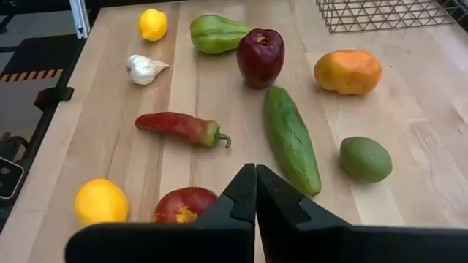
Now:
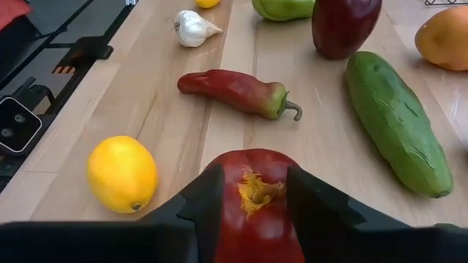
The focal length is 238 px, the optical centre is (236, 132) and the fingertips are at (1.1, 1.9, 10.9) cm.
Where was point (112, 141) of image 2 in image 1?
[90, 186]
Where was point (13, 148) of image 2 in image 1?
[4, 196]
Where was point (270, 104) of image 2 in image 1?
[206, 140]
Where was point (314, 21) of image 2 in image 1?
[238, 62]
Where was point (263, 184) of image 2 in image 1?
[192, 213]
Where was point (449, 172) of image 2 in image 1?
[319, 180]
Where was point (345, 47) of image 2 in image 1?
[264, 81]
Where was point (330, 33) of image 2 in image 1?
[250, 72]
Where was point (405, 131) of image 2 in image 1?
[293, 155]
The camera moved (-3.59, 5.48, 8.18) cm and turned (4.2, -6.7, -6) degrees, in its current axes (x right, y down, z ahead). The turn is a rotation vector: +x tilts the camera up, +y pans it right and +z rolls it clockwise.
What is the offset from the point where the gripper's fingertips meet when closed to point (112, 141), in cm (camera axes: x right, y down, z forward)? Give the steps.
Match in image 1: (90, 186)
Lens distortion: small
With the camera's turn undone = (90, 186) rotated by (-4.2, 6.7, 6) degrees = (118, 187)
Parallax in y = 187 − 141 = 46 px
Pixels from centre = 187 − 132 = 55 px
Depth = (focal length × move down − pixels from centre × move ahead) ÷ parallax = (238 × 5.48 − 55 × 8.18) ÷ 46 = (1304.24 − 449.9) ÷ 46 = 854.34 ÷ 46 = 18.6 cm
Right of the camera = (x − centre x) × depth ÷ focal length = (112 − 236) × 18.6 ÷ 238 = -9.7 cm
Down from the camera = (y − centre y) × depth ÷ focal length = (141 − 132) × 18.6 ÷ 238 = 0.7 cm
Offset = (right, down, depth) − fingertips = (-9.7, 0.7, 18.6) − (1.1, 1.9, 10.9) = (-10.8, -1.2, 7.7) cm
Between the fingers? no
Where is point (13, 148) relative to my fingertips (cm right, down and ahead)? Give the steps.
Match in image 1: (4, 196)
Lens distortion: small
With the camera's turn undone = (4, 196) rotated by (-4.2, 6.7, 6) degrees = (44, 186)
Parallax in y = 186 − 148 = 38 px
Pixels from centre = 186 − 132 = 54 px
Depth = (focal length × move down − pixels from centre × move ahead) ÷ parallax = (238 × 5.48 − 54 × 8.18) ÷ 38 = (1304.24 − 441.72) ÷ 38 = 862.52 ÷ 38 = 22.7 cm
Right of the camera ≈ -21.5 cm
Down from the camera ≈ 1.5 cm
Offset = (right, down, depth) − fingertips = (-21.5, 1.5, 22.7) − (1.1, 1.9, 10.9) = (-22.6, -0.4, 11.8) cm
Between the fingers? no
